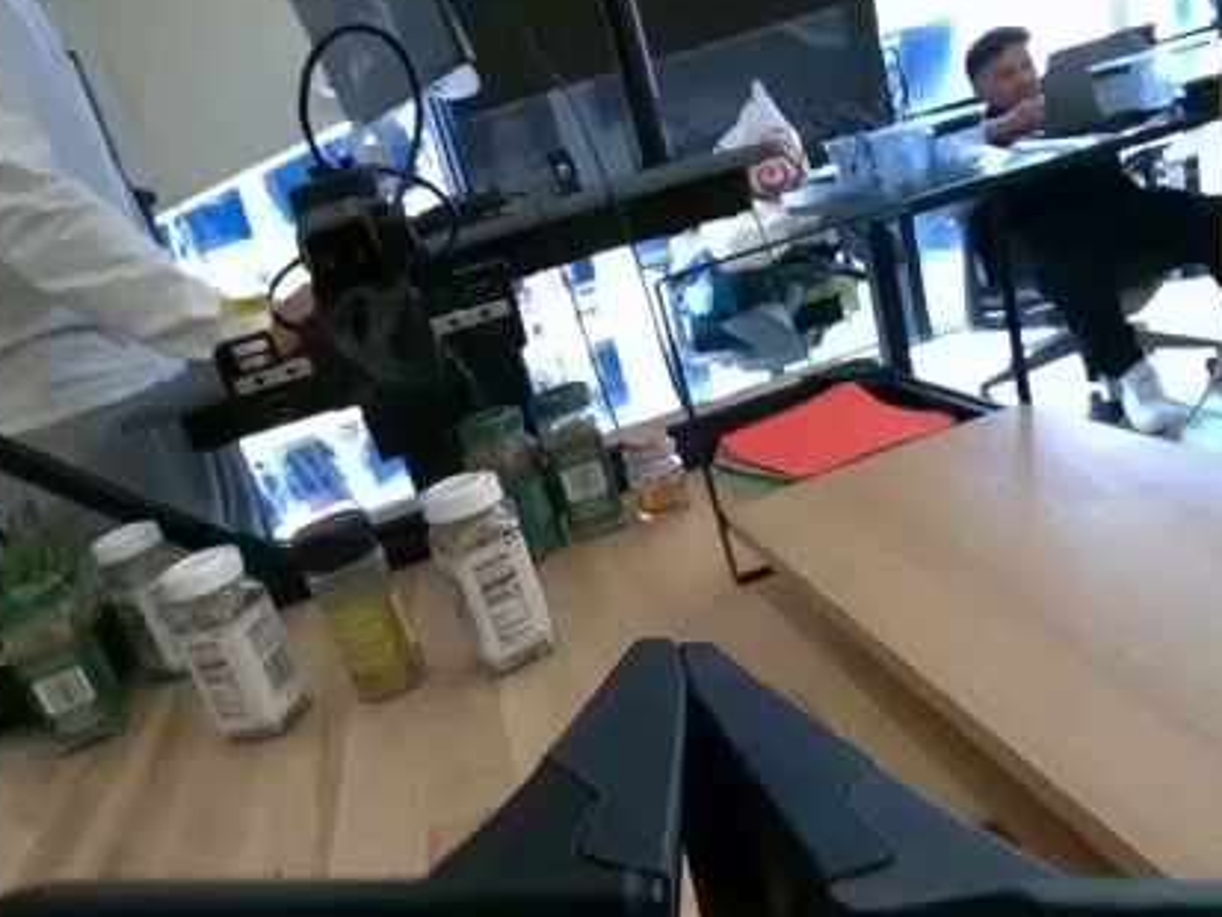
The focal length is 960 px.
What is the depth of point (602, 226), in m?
1.05
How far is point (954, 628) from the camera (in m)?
0.37
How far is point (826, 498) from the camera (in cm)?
52.1
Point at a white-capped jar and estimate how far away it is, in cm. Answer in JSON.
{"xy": [134, 554], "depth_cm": 64.9}
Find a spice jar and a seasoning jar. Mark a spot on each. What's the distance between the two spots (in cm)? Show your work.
Spice jar: pixel (220, 610), depth ≈ 52.1 cm
Seasoning jar: pixel (483, 557), depth ≈ 51.7 cm
Offset in the image plane ≈ 14.8 cm
Depth offset = 52.1 - 51.7 = 0.4 cm
Total distance = √(offset in the image plane² + depth offset²) = √(14.8² + 0.4²) = 14.8 cm
